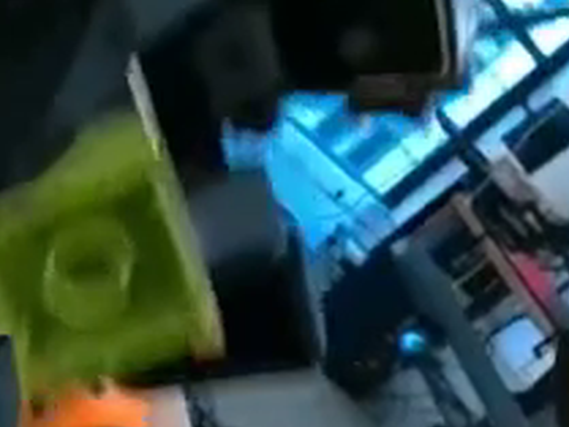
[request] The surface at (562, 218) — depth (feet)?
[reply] Roughly 14 ft from the viewpoint.
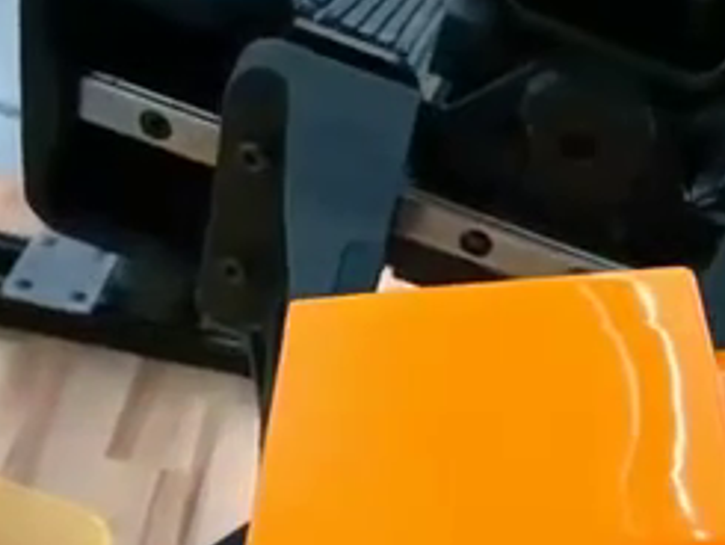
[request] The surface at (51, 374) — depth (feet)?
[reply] Roughly 2 ft from the viewpoint.
